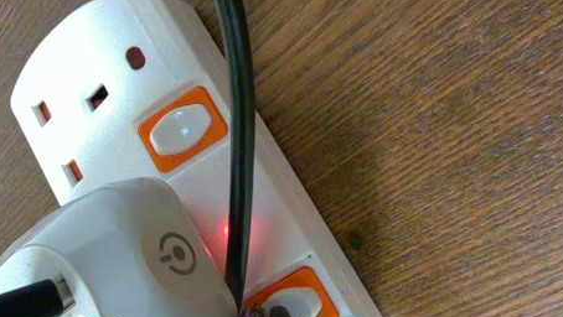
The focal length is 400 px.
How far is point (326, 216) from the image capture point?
0.12m

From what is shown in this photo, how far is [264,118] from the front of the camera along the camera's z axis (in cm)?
12.2

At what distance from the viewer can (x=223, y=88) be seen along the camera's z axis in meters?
0.11

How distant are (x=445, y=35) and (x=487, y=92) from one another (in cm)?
1.7

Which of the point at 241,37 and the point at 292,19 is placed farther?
the point at 292,19

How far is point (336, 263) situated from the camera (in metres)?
0.10

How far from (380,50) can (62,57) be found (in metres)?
0.09

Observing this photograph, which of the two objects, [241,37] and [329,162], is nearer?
[241,37]

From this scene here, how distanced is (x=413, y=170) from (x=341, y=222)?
0.080 feet

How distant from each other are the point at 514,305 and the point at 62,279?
10.2 cm

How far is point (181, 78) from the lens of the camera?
0.350ft

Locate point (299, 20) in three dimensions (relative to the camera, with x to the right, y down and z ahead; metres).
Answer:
(0.005, -0.039, 0.115)

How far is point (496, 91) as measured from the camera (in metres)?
0.10

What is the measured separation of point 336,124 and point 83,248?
70 mm

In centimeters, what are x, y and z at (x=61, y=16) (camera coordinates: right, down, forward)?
(-8.5, -5.5, 15.5)

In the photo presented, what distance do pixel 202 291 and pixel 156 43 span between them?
0.220ft

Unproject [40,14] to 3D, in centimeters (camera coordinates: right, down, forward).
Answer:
(-9.7, -5.8, 16.0)

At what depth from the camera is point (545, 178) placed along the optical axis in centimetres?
9.4

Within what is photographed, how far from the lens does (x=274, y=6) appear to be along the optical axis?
0.388ft

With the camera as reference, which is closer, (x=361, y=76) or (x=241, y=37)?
(x=241, y=37)

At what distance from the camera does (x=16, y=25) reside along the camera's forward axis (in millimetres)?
166
